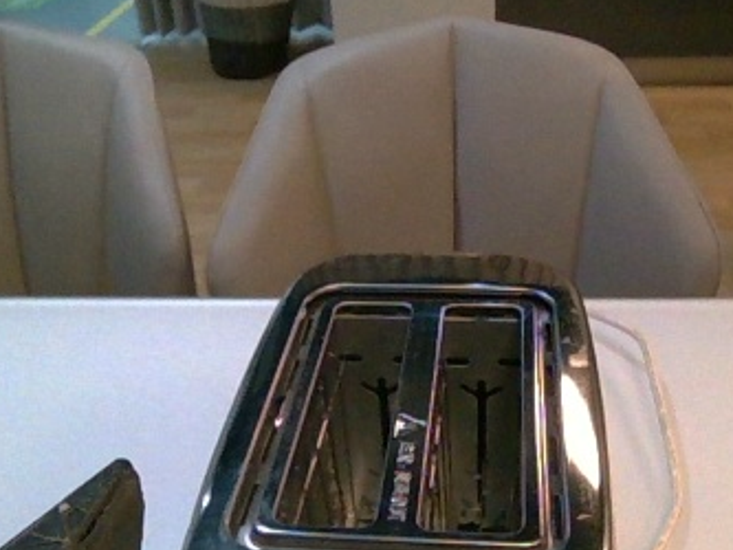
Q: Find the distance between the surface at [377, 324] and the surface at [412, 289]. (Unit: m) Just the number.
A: 0.027
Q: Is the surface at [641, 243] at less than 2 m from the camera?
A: Yes.
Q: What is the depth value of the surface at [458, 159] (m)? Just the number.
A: 0.935
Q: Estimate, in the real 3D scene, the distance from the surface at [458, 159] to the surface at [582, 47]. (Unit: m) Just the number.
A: 0.171
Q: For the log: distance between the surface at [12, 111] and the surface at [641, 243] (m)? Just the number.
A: 0.689
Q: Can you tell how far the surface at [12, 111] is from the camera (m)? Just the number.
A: 0.992
